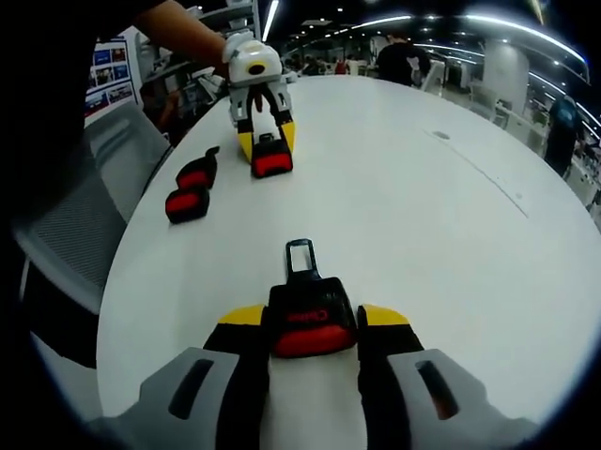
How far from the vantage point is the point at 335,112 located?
0.430 meters

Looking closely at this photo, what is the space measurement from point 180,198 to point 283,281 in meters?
0.147

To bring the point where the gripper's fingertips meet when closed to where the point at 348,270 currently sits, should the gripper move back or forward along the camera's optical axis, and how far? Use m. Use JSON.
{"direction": "forward", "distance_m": 0.028}

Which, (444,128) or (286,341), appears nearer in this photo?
(286,341)

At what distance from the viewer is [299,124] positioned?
0.384 m

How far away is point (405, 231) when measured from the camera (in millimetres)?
177

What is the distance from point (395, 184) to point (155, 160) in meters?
0.486

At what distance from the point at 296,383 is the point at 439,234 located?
0.182m

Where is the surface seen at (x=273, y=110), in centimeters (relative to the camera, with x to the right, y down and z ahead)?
(-5.1, -17.5, 26.9)

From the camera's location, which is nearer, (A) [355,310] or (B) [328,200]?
(A) [355,310]

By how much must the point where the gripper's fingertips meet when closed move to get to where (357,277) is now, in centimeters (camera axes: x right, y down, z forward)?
(3.6, -1.9, 2.2)

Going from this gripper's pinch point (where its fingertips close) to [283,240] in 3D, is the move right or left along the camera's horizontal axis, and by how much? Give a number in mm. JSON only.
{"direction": "left", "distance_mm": 25}

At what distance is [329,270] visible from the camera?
0.506 feet

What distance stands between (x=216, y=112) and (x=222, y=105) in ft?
0.503

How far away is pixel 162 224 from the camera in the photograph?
209mm

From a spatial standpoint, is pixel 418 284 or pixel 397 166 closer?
pixel 418 284

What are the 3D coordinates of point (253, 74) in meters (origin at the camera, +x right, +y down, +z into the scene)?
(-0.073, -0.204, 0.209)

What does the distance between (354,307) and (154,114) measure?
2.196 m

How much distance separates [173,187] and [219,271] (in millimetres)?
208

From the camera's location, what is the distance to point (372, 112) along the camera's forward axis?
1.366 feet

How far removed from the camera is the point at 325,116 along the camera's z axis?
0.406 m

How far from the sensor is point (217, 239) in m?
0.186

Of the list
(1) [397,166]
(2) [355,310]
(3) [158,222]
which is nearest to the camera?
(2) [355,310]

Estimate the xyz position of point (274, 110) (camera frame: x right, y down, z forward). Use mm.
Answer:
(-49, -173, 267)

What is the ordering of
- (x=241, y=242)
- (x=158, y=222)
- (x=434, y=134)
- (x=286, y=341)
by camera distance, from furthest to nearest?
(x=434, y=134) → (x=158, y=222) → (x=241, y=242) → (x=286, y=341)

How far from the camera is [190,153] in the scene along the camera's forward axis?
0.364m

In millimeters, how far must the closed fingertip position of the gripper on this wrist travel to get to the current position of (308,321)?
27
